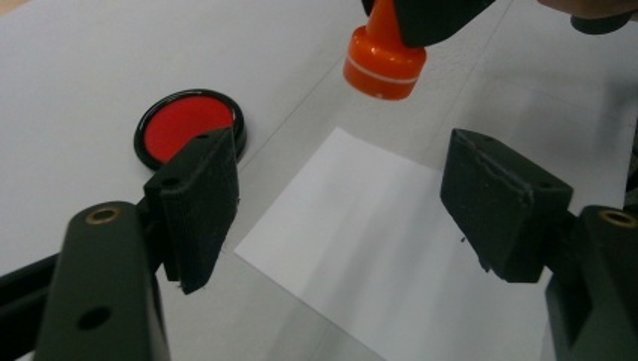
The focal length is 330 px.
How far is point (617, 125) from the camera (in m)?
0.217
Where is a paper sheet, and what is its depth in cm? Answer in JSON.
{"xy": [352, 241], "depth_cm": 17.7}
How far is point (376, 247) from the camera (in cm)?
17.5
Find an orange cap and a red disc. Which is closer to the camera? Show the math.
Orange cap: at (384, 63), depth ≈ 10.2 cm
Red disc: at (196, 115), depth ≈ 21.2 cm
Compare the depths: 10.2 < 21.2
Closer: orange cap
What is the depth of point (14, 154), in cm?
21.3
